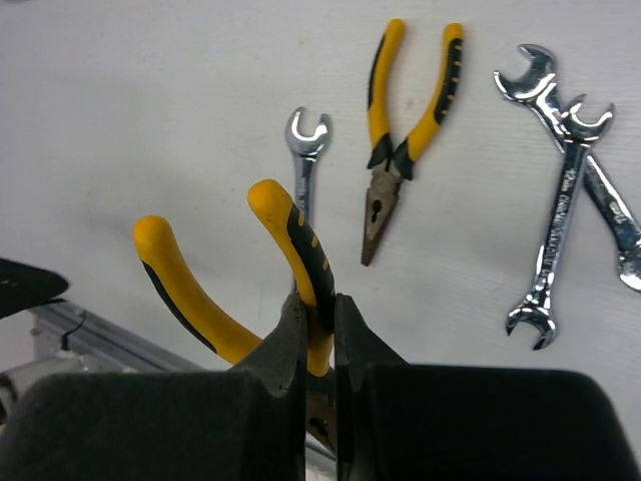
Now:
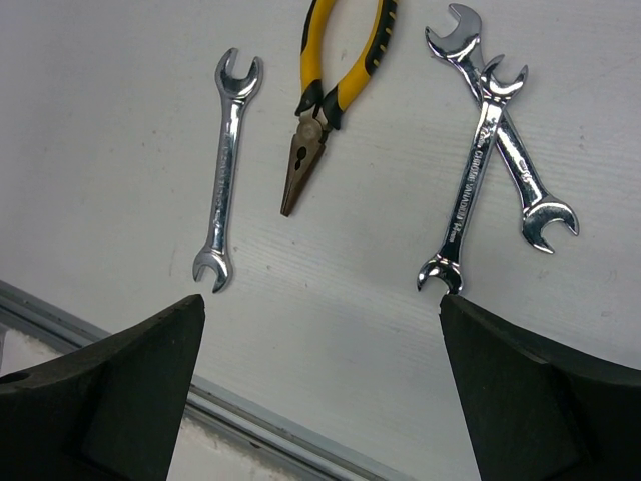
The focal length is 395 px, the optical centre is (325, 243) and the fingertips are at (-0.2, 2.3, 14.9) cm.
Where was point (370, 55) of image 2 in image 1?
[438, 106]
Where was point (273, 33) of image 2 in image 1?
[338, 89]
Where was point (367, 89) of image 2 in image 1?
[437, 137]
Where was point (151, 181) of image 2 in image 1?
[235, 235]
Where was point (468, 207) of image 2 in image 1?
[556, 252]
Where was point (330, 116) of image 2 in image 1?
[401, 168]
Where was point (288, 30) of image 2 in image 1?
[351, 82]
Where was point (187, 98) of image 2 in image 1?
[261, 157]
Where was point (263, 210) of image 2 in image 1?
[343, 259]
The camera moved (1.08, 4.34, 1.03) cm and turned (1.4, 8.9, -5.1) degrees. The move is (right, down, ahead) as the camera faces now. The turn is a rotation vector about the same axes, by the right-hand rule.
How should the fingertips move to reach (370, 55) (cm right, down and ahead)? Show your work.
Same point in image 1: (438, 106)
Lens distortion: small
Without the rotation = (438, 106) rotated by (-1.4, -8.9, 5.1) degrees = (384, 129)
Shift in y = 129 - 55 = 74 px
Pixels from centre = 129 - 243 = -114 px
Depth = (focal length * move down - pixels from centre * move ahead) / shift = (395 * 4.34 - (-114) * 1.03) / 74 = (1714.3 - (-117.42)) / 74 = 1831.72 / 74 = 24.8 cm
Right of the camera = (x - centre x) * depth / focal length = (370 - 325) * 24.8 / 395 = 2.8 cm
Down from the camera = (y - centre y) * depth / focal length = (55 - 243) * 24.8 / 395 = -11.8 cm
Offset = (right, down, depth) - fingertips = (2.8, -11.8, 24.8) - (-0.2, 2.3, 14.9) = (3.0, -14.1, 9.9) cm
Between the fingers? no
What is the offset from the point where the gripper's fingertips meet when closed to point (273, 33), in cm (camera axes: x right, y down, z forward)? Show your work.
Same point in image 1: (338, 89)
Lens distortion: small
Without the rotation = (338, 89) rotated by (-1.4, -8.9, 5.1) degrees = (290, 98)
Shift in y = 98 - 33 = 65 px
Pixels from centre = 98 - 243 = -145 px
Depth = (focal length * move down - pixels from centre * move ahead) / shift = (395 * 4.34 - (-145) * 1.03) / 65 = (1714.3 - (-149.35)) / 65 = 1863.65 / 65 = 28.7 cm
Right of the camera = (x - centre x) * depth / focal length = (273 - 325) * 28.7 / 395 = -3.8 cm
Down from the camera = (y - centre y) * depth / focal length = (33 - 243) * 28.7 / 395 = -15.3 cm
Offset = (right, down, depth) - fingertips = (-3.8, -15.3, 28.7) - (-0.2, 2.3, 14.9) = (-3.6, -17.6, 13.8) cm
Between the fingers? no
